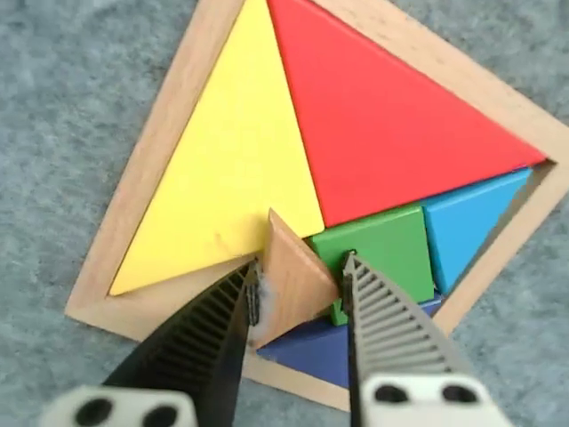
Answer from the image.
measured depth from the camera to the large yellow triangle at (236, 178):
11.2 cm.
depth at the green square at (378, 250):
12.4 cm.
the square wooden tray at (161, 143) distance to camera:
10.7 cm.
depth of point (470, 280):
13.4 cm.
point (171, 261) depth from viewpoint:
11.9 cm.
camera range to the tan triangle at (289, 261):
11.5 cm.
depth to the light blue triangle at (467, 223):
12.5 cm.
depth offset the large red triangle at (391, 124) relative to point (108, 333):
-2.7 cm.
